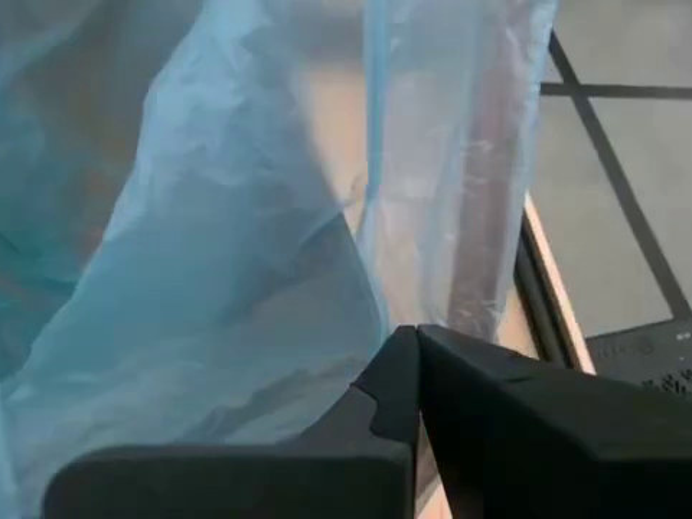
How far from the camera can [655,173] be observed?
158.0 centimetres

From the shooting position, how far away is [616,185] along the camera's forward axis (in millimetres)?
1530

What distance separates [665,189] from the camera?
5.093ft

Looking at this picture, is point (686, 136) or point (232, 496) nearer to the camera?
point (232, 496)

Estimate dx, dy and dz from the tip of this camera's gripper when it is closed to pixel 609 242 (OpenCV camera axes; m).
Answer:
(0.806, -0.071, 1.301)

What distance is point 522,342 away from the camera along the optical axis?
0.354 metres

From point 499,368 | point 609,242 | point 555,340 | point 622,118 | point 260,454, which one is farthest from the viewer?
point 622,118

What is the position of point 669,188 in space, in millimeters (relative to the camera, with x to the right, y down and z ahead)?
(1127, -249, 1555)

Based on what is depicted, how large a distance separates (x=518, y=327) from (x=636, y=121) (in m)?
1.750

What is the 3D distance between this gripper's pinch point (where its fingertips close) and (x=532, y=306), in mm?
288

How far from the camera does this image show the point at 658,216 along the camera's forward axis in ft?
4.881

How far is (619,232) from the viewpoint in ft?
4.704

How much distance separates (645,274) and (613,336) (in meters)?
0.971

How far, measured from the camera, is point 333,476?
0.035 metres

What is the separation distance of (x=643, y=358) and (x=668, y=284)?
3.258 ft

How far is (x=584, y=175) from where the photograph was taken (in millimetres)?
1534

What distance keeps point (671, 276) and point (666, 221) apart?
0.699 feet

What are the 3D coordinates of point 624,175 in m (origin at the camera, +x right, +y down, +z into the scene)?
(0.965, -0.292, 1.557)

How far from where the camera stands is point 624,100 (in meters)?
1.754

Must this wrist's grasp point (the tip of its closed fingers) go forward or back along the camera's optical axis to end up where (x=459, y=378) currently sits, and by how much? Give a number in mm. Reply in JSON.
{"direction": "back", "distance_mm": 36}

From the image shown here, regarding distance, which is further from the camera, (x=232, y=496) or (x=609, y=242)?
(x=609, y=242)

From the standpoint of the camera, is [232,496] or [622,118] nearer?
[232,496]

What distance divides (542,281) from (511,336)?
5.2 centimetres

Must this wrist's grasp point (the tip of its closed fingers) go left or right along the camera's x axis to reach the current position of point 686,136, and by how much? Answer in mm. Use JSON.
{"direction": "right", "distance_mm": 1284}

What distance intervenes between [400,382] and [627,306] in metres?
1.484

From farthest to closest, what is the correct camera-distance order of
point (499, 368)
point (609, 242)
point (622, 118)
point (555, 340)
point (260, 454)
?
point (622, 118)
point (609, 242)
point (555, 340)
point (499, 368)
point (260, 454)

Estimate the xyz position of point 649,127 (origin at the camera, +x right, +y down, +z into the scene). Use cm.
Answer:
(114.7, -49.9, 169.4)
